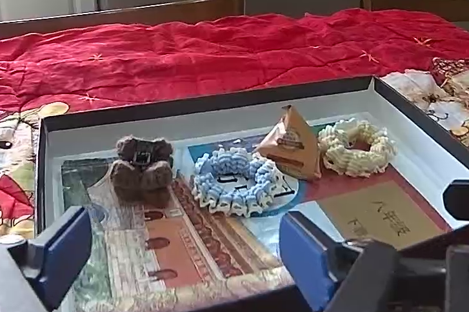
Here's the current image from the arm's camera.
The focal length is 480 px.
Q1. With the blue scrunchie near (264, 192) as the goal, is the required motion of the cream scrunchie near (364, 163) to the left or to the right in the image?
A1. left

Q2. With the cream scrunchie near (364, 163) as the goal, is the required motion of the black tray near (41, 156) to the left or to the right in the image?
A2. right

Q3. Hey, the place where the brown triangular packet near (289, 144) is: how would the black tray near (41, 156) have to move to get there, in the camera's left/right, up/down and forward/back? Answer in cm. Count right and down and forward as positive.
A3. 18.5, -0.9, 1.3

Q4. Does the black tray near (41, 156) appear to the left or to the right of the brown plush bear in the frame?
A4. left

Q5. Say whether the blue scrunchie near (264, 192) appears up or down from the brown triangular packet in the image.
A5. down

